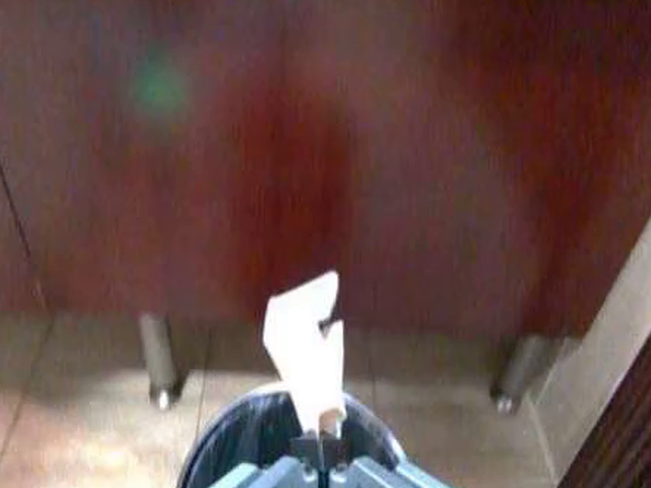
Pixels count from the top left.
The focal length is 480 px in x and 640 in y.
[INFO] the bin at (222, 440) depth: 47.1 centimeters.
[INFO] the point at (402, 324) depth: 65.2 centimeters.
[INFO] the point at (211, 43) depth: 44.9 centimeters.
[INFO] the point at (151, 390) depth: 74.3 centimeters.
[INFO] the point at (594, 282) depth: 64.0 centimeters.
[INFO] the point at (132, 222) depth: 54.0 centimeters.
